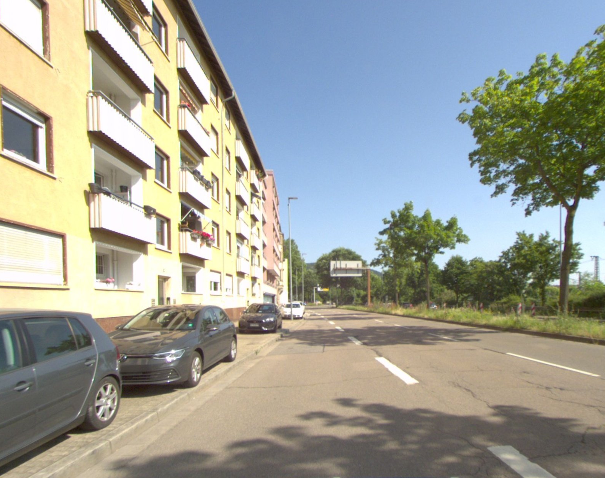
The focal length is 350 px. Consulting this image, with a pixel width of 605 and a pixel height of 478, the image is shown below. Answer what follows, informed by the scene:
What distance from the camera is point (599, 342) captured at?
352 inches

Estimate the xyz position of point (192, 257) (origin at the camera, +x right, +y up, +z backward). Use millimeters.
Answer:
(-5061, -1000, -17185)

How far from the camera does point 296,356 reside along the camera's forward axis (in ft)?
34.3

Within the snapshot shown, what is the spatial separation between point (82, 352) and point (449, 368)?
6968mm

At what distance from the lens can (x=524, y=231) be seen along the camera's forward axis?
32944 millimetres

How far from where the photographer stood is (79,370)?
153 inches

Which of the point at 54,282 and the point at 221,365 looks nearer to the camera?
the point at 221,365

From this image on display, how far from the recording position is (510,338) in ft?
39.0

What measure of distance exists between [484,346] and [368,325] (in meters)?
11.3

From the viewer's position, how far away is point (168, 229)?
15.7 metres

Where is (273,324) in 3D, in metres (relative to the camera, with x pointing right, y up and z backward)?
(-1.29, -4.06, -16.21)

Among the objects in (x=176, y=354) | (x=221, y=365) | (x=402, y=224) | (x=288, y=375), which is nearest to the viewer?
(x=176, y=354)

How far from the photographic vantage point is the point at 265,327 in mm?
16037

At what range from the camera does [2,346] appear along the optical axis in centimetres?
325

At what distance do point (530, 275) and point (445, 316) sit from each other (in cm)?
2557

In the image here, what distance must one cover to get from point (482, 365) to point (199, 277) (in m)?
14.8

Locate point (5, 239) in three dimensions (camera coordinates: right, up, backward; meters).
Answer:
(-6.35, -0.11, -8.38)

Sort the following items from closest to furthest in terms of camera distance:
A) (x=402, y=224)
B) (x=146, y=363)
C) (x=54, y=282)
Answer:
1. (x=146, y=363)
2. (x=54, y=282)
3. (x=402, y=224)

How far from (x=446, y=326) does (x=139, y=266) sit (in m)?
14.9

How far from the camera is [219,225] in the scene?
22120 mm

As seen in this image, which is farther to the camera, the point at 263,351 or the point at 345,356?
the point at 263,351

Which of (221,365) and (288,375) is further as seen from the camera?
(221,365)

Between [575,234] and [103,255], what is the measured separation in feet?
57.7
